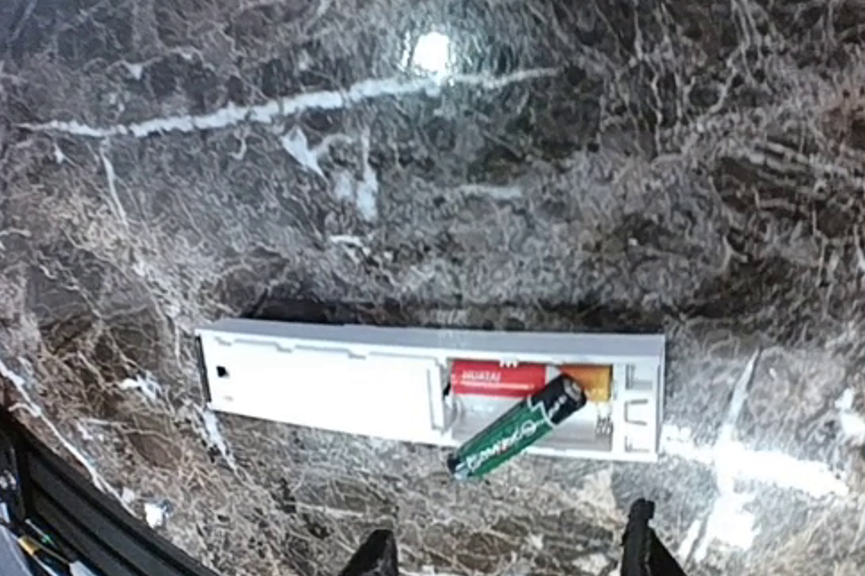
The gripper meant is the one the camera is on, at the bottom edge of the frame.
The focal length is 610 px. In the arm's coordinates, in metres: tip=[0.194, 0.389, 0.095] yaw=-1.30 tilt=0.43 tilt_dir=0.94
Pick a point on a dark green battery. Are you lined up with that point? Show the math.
Dark green battery: at (542, 412)
Where the gripper would land: (576, 418)
Gap right in the picture ~ -0.006 m
Gap up in the picture ~ 0.005 m
Picture right, in the arm's axes = (cos(yaw), sin(yaw)) = (cos(-1.30), sin(-1.30)) = (0.267, -0.964)
Picture up, in the arm's axes = (-sin(yaw), cos(yaw)) = (0.964, 0.267)
Move = gap right * picture right + gap up * picture up = -0.006 * (0.267, -0.964) + 0.005 * (0.964, 0.267) = (0.003, 0.007) m
New position = tip + move = (0.194, 0.389) + (0.003, 0.007) = (0.197, 0.396) m
Length of the move = sqrt(0.003**2 + 0.007**2) = 0.008 m
Lined up (within 0.02 m)? 0.008 < 0.02, so yes
